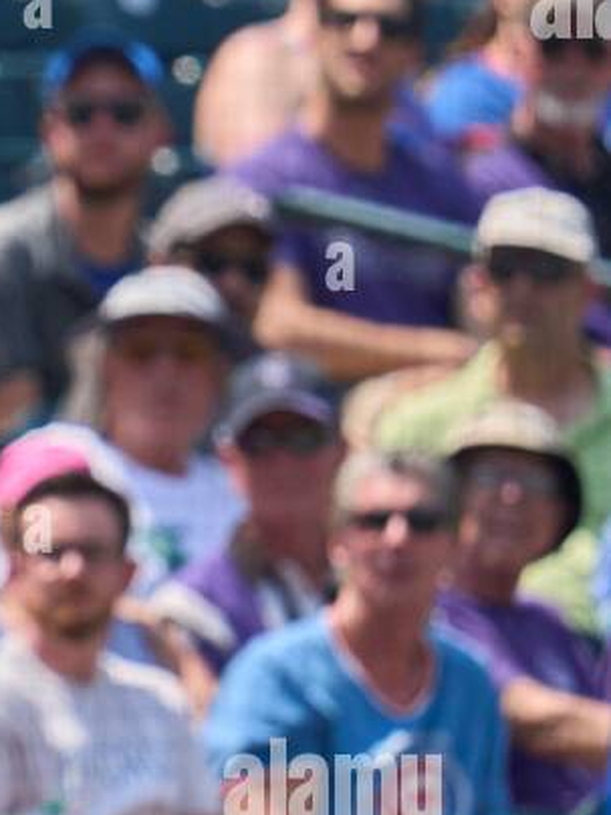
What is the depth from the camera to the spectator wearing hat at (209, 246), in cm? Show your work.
Edge pixels: (238, 181), (239, 347)
Real size across the line of sight: about 33.8 cm
Apparent size = sqrt((239 - 238)^2 + (347 - 181)^2) = 166 px
Focal length: about 4570 px
Distance = focal length * real size / apparent size = 4570 * 33.8 / 166 = 930.5 cm
